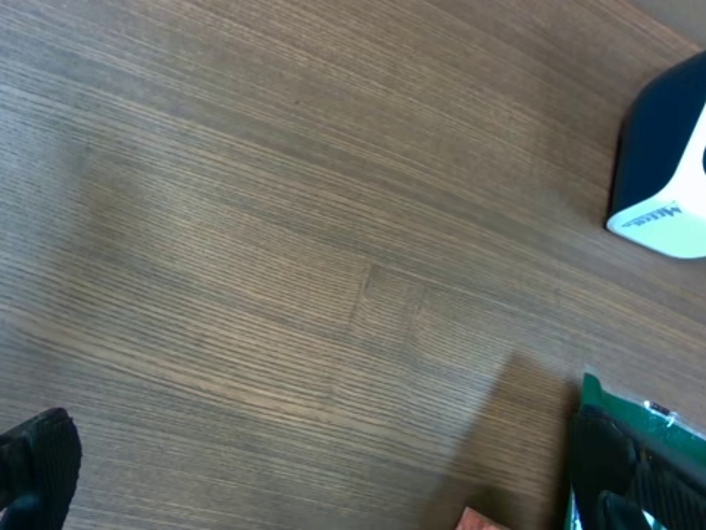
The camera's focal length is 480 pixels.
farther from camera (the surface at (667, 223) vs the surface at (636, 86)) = surface at (636, 86)
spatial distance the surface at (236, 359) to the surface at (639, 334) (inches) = 11
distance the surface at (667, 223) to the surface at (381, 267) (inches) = 8
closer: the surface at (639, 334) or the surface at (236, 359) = surface at (236, 359)
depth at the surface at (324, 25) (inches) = 12
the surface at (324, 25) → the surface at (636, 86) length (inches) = 10
